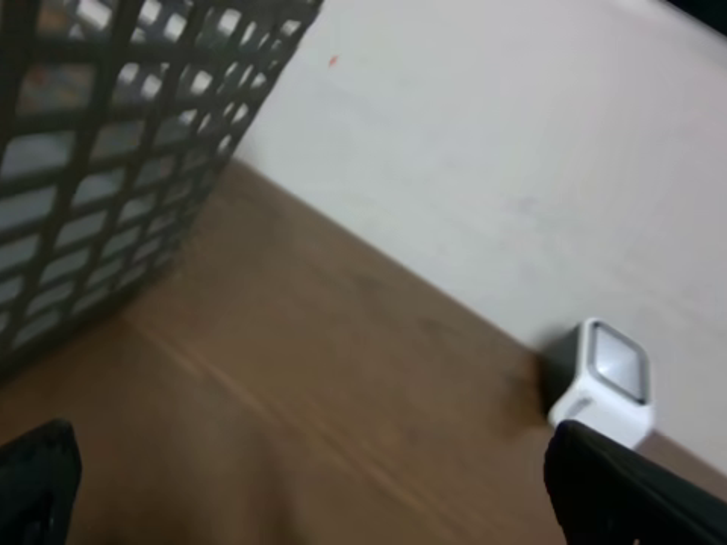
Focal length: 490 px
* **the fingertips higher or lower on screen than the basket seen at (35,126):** lower
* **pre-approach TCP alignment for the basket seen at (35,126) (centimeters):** 8 left, then 5 up
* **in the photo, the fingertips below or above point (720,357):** below
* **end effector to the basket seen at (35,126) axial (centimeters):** 7
